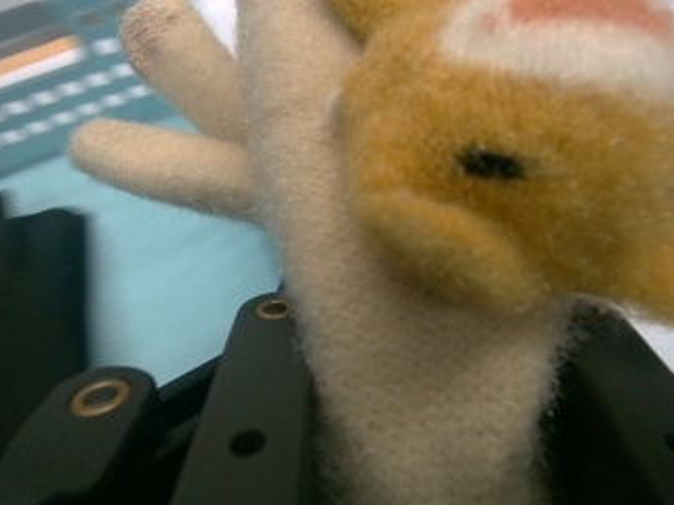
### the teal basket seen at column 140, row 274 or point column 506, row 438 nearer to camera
point column 506, row 438

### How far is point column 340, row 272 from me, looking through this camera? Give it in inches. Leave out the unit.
3

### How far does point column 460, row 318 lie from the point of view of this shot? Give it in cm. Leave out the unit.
6

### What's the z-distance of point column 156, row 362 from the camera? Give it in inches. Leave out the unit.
9

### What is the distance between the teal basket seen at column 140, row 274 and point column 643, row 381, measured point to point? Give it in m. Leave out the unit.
0.25

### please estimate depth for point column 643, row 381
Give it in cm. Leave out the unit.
6

